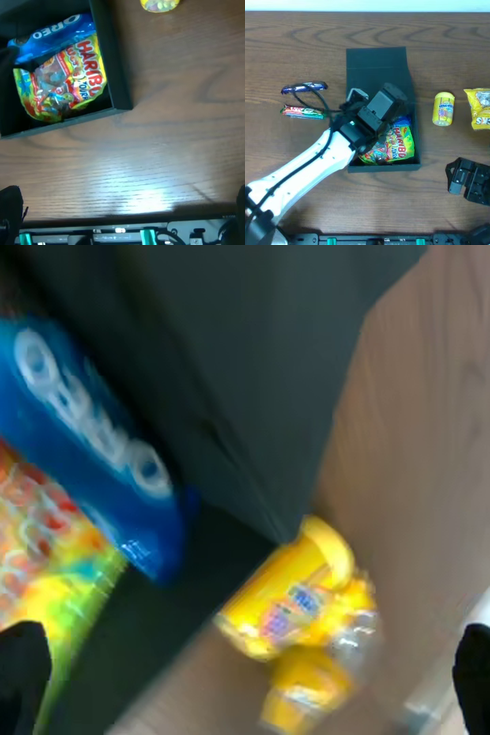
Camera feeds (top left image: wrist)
Operator: Need to align with the Oreo packet at (50,34): what's my horizontal and vertical correction?
Robot: Jog 12.3 cm to the left and 5.2 cm up.
Operator: How far in front of the end effector tip, along its axis, is the Oreo packet at (50,34)?
Robot: Approx. 30.3 cm.
